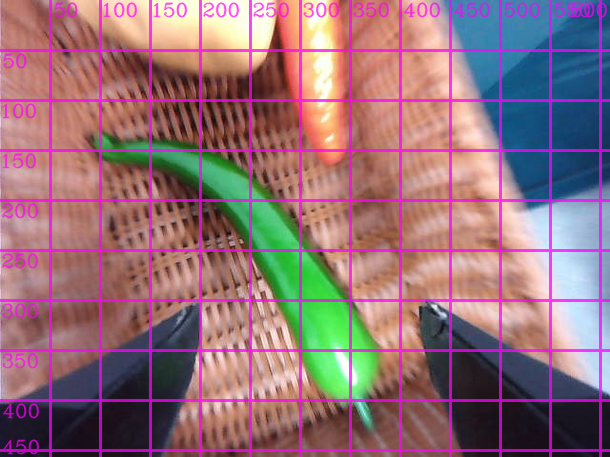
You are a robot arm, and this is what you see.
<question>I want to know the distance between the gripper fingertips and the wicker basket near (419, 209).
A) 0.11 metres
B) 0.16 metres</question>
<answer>A</answer>
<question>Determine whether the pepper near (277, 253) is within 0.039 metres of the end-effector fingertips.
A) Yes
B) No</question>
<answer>B</answer>
